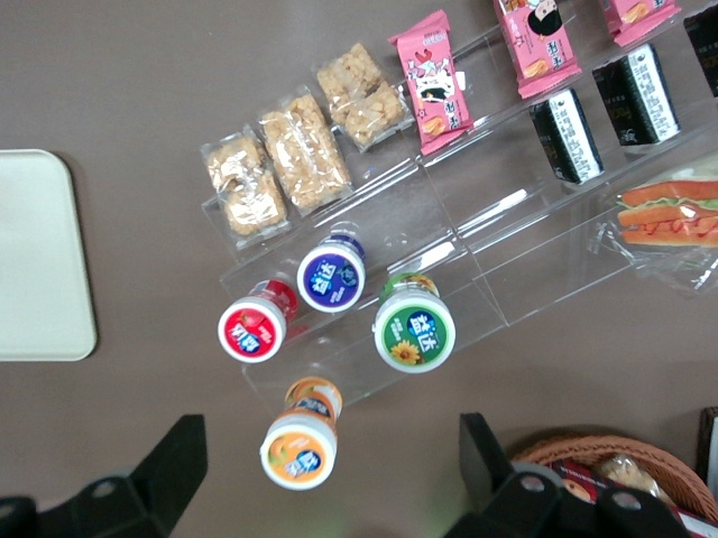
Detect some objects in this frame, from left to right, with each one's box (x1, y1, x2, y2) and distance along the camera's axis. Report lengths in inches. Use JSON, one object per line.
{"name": "white plastic tray", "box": [0, 149, 96, 361], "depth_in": 21.8}
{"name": "packaged sandwich", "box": [201, 127, 291, 245], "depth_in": 17.9}
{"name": "clear plastic display rack", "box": [203, 0, 718, 412], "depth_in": 19.9}
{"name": "red and white bottle", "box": [218, 280, 298, 363], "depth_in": 14.2}
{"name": "packaged sandwich", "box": [260, 89, 352, 215], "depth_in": 17.8}
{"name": "orange and white bottle", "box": [260, 377, 342, 491], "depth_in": 12.4}
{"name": "packaged sandwich", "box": [316, 43, 413, 151], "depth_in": 17.4}
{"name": "pink snack packet", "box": [389, 10, 473, 155], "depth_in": 16.5}
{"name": "pink snack packet", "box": [494, 0, 581, 99], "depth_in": 15.7}
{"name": "brown wicker basket", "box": [514, 436, 718, 522], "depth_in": 20.3}
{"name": "packaged sandwich", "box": [599, 155, 718, 295], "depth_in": 12.3}

